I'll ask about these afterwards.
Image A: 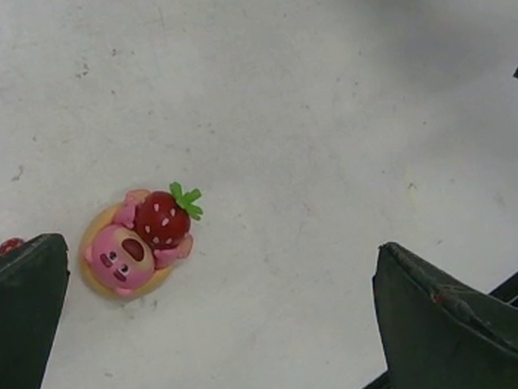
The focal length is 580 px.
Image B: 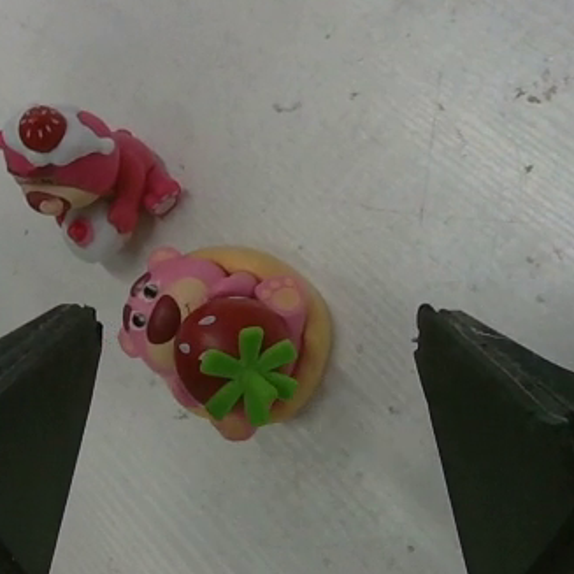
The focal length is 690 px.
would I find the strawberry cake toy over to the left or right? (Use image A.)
left
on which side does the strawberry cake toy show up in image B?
left
